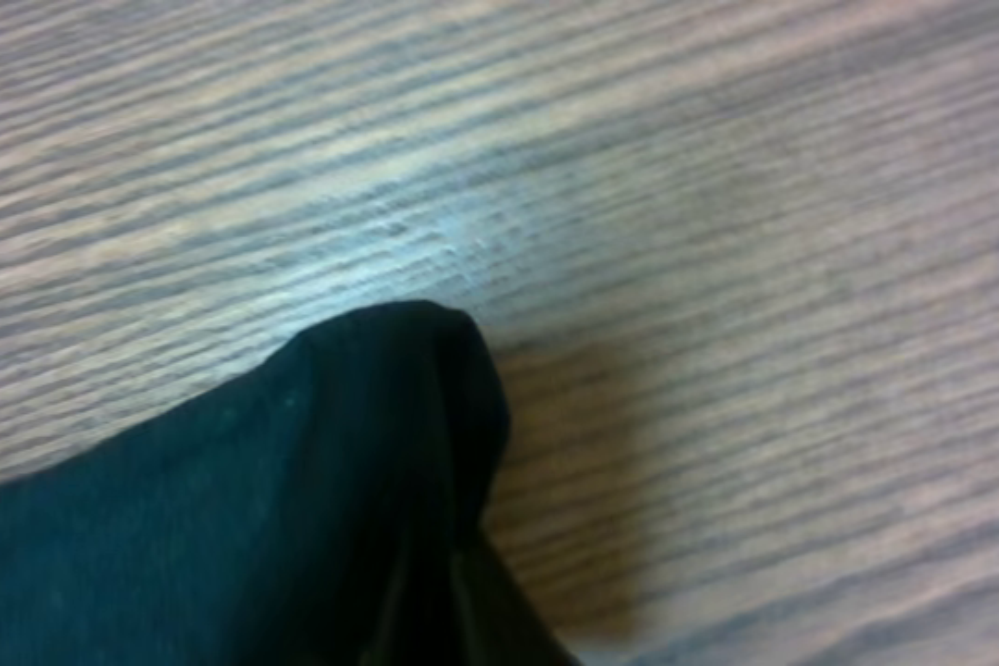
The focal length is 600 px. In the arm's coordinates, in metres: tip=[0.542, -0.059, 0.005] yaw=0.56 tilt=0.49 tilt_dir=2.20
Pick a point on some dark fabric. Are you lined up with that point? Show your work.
Dark fabric: pixel (256, 535)
Spot straight below the gripper: (426, 536)
Gap right in the image: about -0.029 m
Gap up in the image: about 0.001 m
Image right, in the arm's axes = (cos(yaw), sin(yaw)) = (cos(0.56), sin(0.56)) = (0.847, 0.531)
Image up, in the arm's axes = (-sin(yaw), cos(yaw)) = (-0.531, 0.847)
Move = gap right * image right + gap up * image up = -0.029 * (0.847, 0.531) + 0.001 * (-0.531, 0.847) = (-0.025, -0.015) m
Target = tip + move = (0.542, -0.059) + (-0.025, -0.015) = (0.517, -0.074) m
Length of the move = sqrt((-0.025)^2 + (-0.015)^2) = 0.029 m
Lined up (within 0.02 m)? 0.029 >= 0.02, so no
